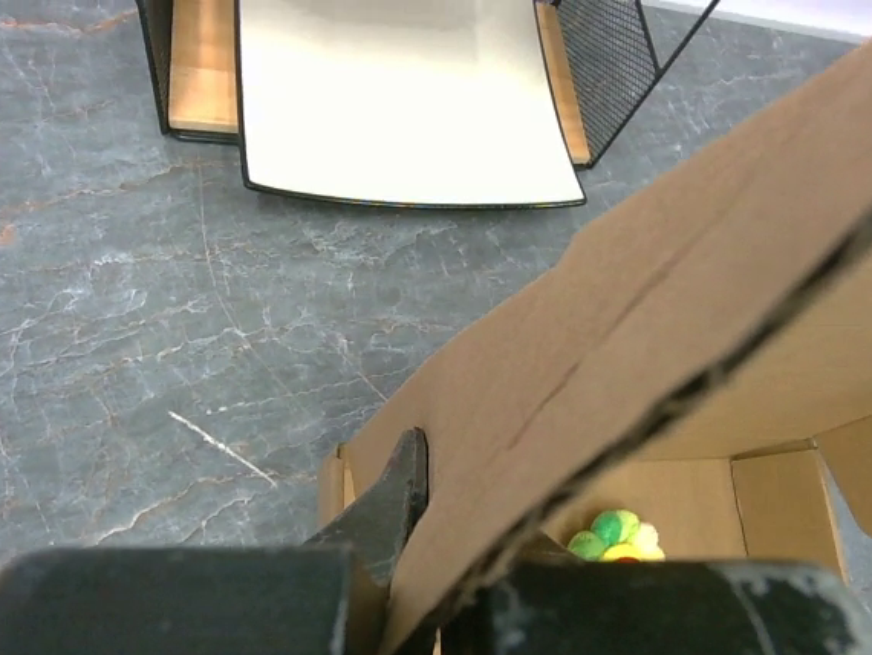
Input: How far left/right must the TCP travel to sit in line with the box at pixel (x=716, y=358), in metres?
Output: right by 0.023
